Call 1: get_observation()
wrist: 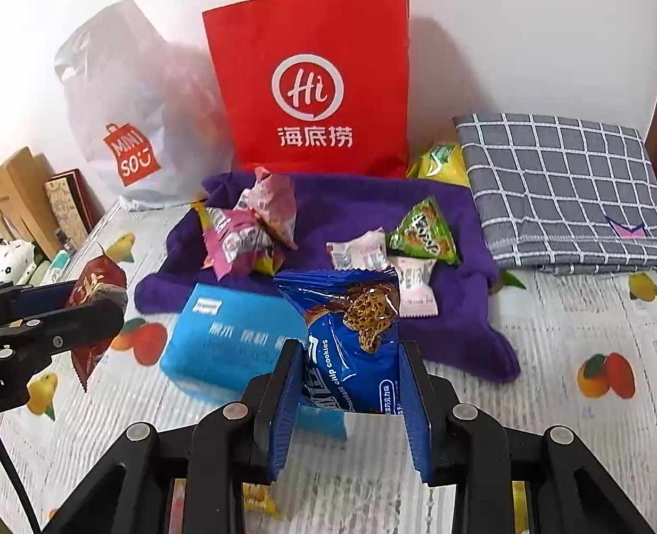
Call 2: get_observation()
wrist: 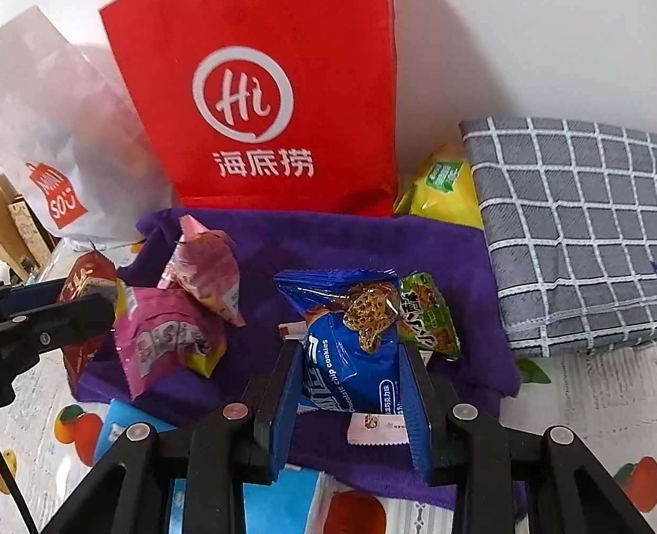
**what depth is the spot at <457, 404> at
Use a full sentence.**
The camera is separated from the spot at <457, 404> by 80 mm.

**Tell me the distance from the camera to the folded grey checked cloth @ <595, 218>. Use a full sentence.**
The distance from the camera to the folded grey checked cloth @ <595, 218> comes out to 235 mm.

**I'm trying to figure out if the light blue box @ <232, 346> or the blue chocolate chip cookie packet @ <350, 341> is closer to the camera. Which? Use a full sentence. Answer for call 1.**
Of the light blue box @ <232, 346> and the blue chocolate chip cookie packet @ <350, 341>, the camera is closer to the blue chocolate chip cookie packet.

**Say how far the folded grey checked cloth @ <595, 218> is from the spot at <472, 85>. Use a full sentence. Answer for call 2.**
distance from the folded grey checked cloth @ <595, 218> to the spot at <472, 85> is roughly 190 mm

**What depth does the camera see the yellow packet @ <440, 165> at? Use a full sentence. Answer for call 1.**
The yellow packet @ <440, 165> has a depth from the camera of 390 mm.

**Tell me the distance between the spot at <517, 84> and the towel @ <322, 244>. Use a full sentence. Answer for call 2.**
Between the spot at <517, 84> and the towel @ <322, 244>, the distance is 278 mm.

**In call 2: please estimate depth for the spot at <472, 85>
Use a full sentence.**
As far as I can tell, the spot at <472, 85> is 289 mm from the camera.

